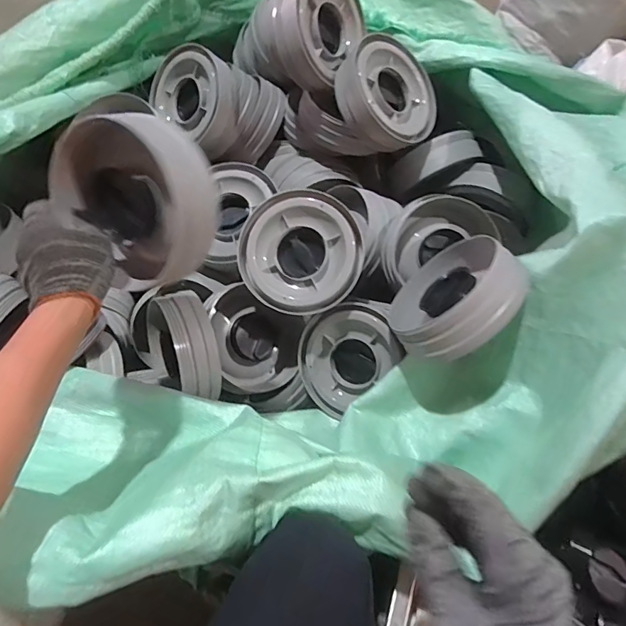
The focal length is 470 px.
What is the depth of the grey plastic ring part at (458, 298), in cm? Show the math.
Opposite edges: (408, 352), (510, 251)
Real size ≈ 16.5 cm
Apparent size = sqrt((510 - 408)^2 + (352 - 251)^2) = 144 px
Distance from the camera = focal length * real size / apparent size = 470 * 16.5 / 144 = 53.9 cm
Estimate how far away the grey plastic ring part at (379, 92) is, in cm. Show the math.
Opposite edges: (383, 33), (383, 152)
Real size ≈ 17.3 cm
Apparent size = 152 - 33 = 119 px
Distance from the camera = focal length * real size / apparent size = 470 * 17.3 / 119 = 68.3 cm
